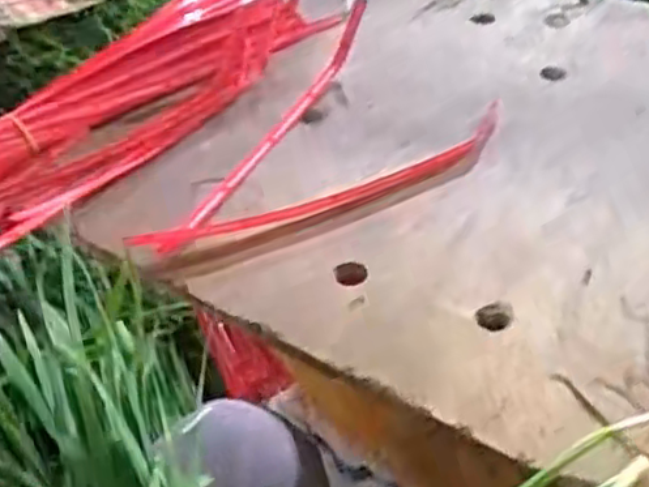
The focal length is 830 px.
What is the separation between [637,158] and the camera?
598 millimetres

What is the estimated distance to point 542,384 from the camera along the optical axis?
467 millimetres

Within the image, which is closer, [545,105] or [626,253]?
[626,253]

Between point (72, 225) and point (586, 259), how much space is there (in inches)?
14.02

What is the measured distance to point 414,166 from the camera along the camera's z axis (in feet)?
2.01

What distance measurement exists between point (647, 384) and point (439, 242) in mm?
160

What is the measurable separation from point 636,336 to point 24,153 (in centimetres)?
46.5

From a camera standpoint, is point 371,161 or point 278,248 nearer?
point 278,248

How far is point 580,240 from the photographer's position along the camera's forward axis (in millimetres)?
547

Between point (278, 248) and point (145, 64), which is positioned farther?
point (145, 64)

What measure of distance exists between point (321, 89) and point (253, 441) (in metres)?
0.34

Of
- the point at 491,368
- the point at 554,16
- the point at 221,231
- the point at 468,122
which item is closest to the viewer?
the point at 491,368

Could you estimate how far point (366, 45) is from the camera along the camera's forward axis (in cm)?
73.2

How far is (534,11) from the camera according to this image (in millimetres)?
781

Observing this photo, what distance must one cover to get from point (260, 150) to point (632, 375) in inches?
12.67

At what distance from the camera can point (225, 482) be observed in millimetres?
452

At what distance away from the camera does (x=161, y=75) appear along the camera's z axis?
70.4 centimetres

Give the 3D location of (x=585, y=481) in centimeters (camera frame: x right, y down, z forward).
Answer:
(13.4, 12.2, 42.4)

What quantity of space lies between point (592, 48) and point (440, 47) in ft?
0.43

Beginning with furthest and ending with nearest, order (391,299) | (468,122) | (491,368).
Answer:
(468,122)
(391,299)
(491,368)

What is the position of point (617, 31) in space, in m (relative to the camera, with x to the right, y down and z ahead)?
(0.259, -0.187, 0.731)

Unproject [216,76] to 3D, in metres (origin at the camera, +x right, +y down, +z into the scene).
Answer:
(-0.095, -0.147, 0.729)

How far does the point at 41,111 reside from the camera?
2.194 feet
